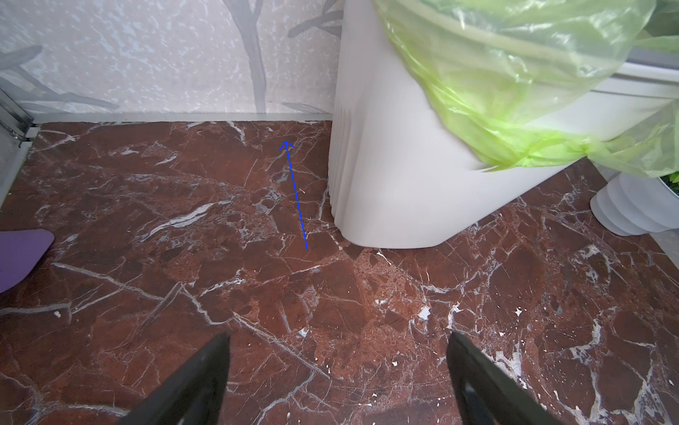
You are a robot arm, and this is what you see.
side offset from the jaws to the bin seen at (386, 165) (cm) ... 4.2 right
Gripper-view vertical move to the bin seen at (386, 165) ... up
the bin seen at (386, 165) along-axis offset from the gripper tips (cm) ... 12.8
